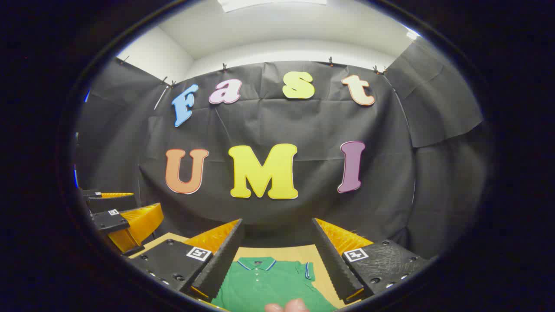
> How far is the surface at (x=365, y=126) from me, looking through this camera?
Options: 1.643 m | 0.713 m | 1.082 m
0.713 m
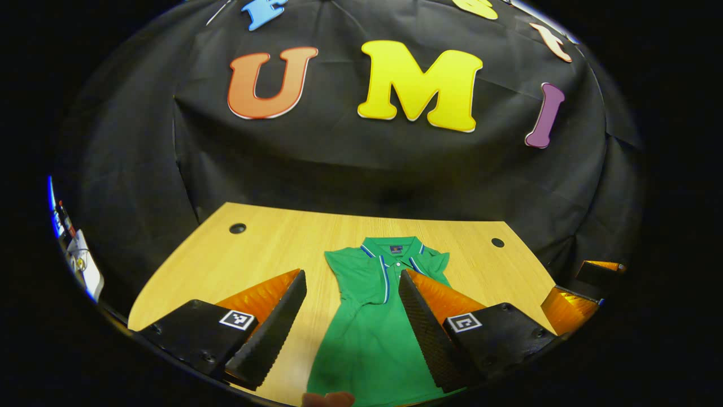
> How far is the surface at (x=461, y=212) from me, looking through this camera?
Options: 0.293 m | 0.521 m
0.521 m
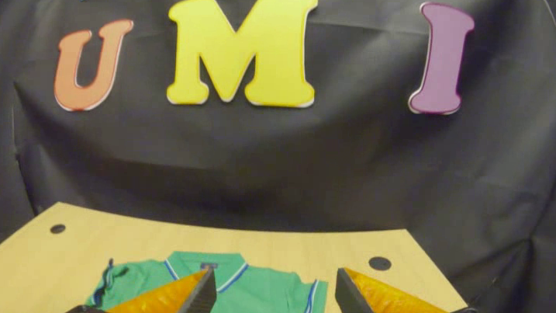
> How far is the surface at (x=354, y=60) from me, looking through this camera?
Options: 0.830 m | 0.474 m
0.474 m
